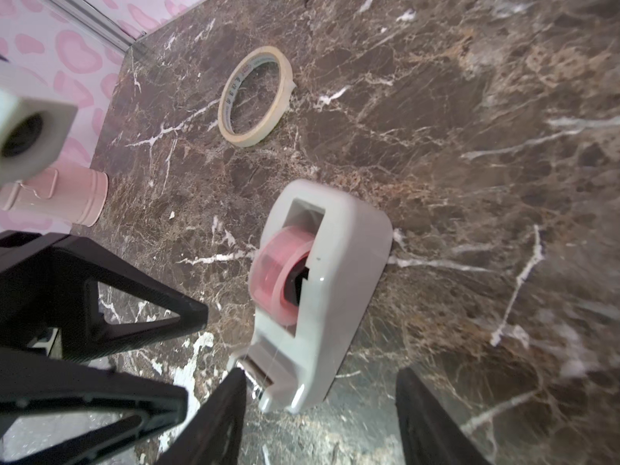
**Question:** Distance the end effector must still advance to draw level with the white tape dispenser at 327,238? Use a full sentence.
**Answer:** In the pointing direction, the distance still to close between the jaws and the white tape dispenser at 327,238 is 1.8 in.

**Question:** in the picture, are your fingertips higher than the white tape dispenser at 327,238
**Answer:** No.

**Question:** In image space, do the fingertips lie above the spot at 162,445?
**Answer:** Yes.

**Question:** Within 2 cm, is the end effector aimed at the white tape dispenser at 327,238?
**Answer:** no

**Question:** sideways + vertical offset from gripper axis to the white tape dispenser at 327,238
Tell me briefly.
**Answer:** Move 0.1 in to the right and 1.2 in up.

